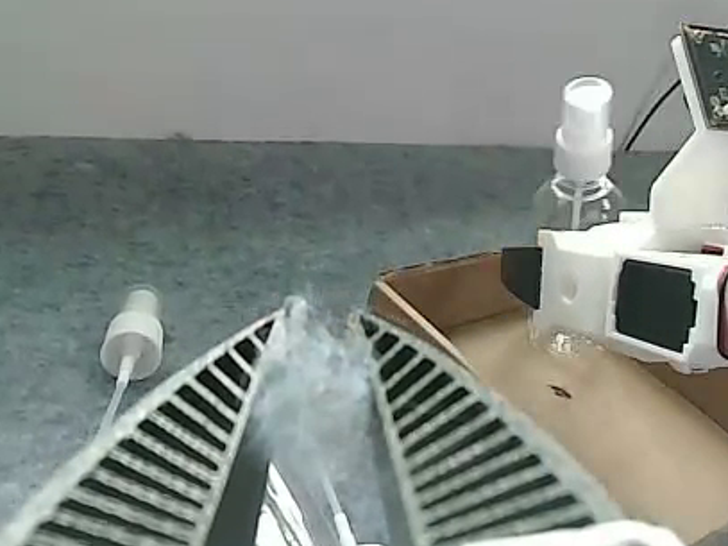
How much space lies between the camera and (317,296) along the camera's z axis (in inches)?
15.81

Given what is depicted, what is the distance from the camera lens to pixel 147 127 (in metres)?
0.492

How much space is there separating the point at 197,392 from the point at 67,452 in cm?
19.2

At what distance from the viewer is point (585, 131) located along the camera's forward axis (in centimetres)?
31.3

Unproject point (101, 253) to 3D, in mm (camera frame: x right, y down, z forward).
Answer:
(-126, -9, 384)

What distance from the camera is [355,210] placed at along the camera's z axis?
0.490 metres

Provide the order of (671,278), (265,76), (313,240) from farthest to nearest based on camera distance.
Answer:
(265,76), (313,240), (671,278)

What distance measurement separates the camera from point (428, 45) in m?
0.556

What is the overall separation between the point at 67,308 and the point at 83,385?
4.8 centimetres

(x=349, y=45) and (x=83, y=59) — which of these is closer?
(x=83, y=59)

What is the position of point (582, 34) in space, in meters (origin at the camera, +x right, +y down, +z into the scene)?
(0.168, -0.184, 0.619)

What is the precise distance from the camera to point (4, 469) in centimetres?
26.9

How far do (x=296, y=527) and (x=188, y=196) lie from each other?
233mm

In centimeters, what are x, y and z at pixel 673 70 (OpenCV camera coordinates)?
(26.5, -17.3, 69.2)

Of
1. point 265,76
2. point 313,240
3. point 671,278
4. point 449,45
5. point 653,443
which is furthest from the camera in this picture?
point 449,45

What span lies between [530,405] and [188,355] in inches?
6.07

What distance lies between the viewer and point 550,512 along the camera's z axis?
89 mm

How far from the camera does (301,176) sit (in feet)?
1.663

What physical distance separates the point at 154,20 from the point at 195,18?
0.96 inches

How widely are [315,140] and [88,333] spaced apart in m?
0.266

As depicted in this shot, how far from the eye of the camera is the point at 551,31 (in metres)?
0.602

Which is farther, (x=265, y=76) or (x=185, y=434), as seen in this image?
(x=265, y=76)

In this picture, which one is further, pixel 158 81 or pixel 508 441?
pixel 158 81
